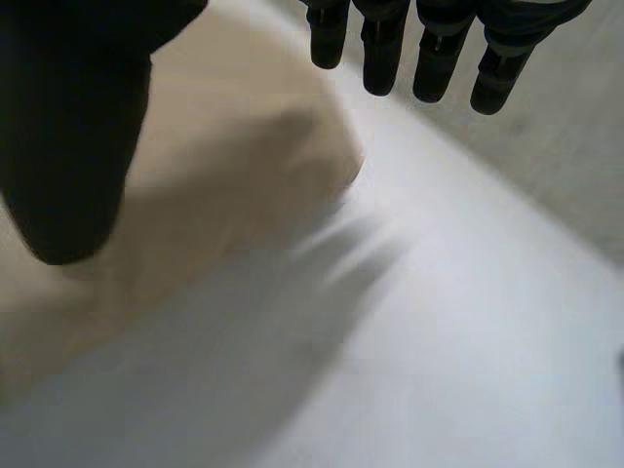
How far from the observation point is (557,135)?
1.724 ft

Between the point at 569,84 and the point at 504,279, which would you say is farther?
the point at 569,84

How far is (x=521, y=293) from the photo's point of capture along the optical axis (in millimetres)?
284

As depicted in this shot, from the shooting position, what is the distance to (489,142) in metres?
0.574

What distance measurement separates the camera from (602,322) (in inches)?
12.38

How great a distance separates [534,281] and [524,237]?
0.232ft

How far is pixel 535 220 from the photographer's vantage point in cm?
42.0

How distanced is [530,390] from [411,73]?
1.701ft

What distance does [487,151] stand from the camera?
575mm

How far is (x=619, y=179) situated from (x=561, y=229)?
0.143 m

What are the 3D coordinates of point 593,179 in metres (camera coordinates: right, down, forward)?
(0.388, -0.070, 0.519)

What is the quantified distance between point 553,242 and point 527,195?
0.364 feet

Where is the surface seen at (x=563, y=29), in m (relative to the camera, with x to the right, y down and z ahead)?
(0.325, -0.257, 0.486)

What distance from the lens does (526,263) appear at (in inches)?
12.74

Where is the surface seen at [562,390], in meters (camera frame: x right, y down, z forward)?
(0.150, 0.094, 0.225)

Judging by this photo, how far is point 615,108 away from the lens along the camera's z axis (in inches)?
19.01

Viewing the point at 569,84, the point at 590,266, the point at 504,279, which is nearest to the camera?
the point at 504,279

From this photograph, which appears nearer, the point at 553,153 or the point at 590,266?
the point at 590,266

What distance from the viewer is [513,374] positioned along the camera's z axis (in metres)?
0.216

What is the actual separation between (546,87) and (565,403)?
1.484 feet

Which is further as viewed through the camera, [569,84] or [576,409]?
[569,84]

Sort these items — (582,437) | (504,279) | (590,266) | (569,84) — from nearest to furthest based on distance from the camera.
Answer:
(582,437) < (504,279) < (590,266) < (569,84)

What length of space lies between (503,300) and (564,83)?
396 millimetres
